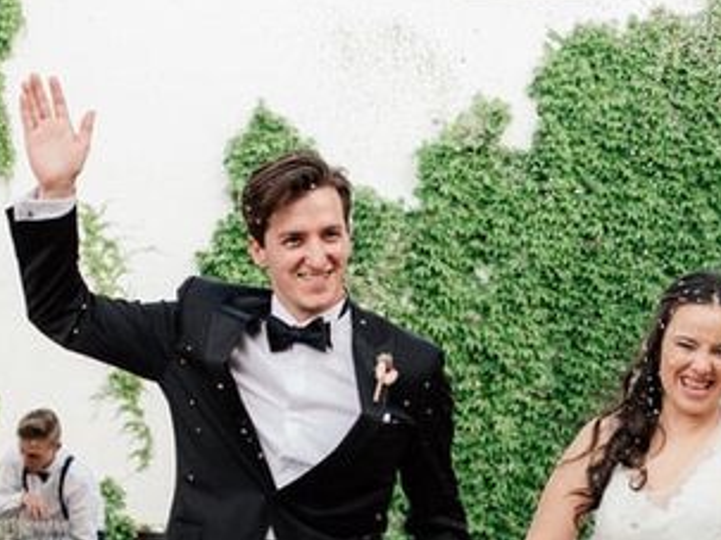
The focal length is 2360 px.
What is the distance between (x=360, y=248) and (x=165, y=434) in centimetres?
201

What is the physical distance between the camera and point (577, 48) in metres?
17.7

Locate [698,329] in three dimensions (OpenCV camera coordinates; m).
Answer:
(0.70, 0.12, 4.92)

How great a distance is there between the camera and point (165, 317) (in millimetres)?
4731

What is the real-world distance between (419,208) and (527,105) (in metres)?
1.12

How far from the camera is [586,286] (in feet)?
57.4

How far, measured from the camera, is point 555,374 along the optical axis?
1739 cm

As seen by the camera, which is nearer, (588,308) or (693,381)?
(693,381)

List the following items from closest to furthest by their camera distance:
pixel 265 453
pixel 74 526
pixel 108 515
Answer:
1. pixel 265 453
2. pixel 74 526
3. pixel 108 515

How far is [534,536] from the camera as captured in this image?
5034mm

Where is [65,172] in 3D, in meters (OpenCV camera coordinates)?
(-0.57, -0.19, 4.54)

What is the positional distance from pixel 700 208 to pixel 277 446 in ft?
43.4

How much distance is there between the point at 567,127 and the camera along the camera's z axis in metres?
17.6

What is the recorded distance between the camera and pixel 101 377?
1754 centimetres

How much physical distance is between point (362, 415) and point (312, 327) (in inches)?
8.4

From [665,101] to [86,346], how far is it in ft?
43.5

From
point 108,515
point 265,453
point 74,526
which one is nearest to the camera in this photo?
point 265,453

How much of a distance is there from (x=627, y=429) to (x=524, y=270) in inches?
487

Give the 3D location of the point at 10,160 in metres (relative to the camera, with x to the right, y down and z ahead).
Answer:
(-2.65, -0.83, 17.91)

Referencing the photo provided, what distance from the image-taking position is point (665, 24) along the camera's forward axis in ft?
57.9

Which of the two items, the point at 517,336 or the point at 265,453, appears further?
the point at 517,336

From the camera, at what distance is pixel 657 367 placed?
514 cm

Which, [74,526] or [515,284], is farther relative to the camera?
[515,284]
